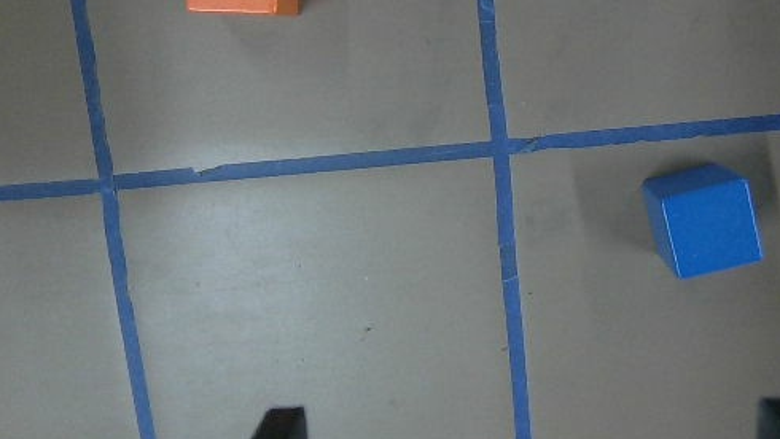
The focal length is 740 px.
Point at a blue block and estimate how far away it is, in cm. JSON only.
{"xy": [701, 212], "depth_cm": 40.7}
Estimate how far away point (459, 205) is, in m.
0.459
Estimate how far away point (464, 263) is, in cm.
46.5
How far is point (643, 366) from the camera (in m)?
0.474
